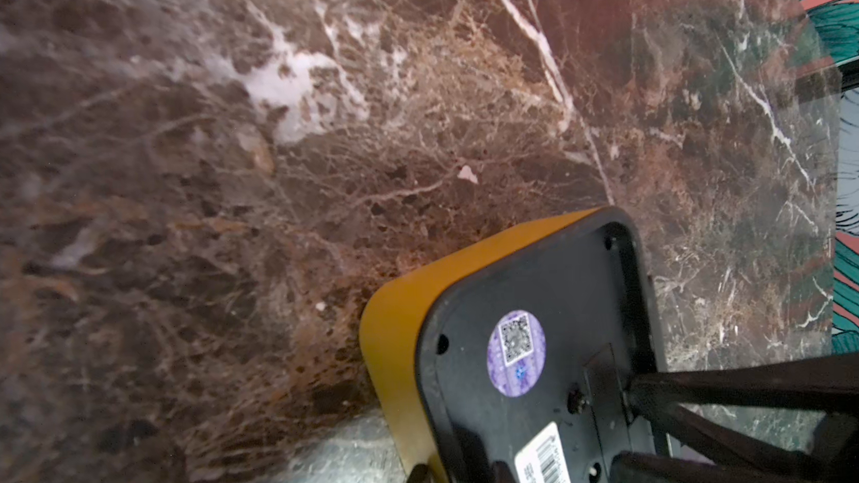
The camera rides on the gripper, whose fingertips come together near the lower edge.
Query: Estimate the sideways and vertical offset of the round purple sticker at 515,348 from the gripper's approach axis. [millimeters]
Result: 17 mm to the right / 27 mm up
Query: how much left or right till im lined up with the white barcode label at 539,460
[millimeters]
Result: 26 mm to the right
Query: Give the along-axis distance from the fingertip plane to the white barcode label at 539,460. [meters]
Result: 0.011 m
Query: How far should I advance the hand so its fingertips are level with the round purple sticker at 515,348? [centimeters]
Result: 1.9 cm
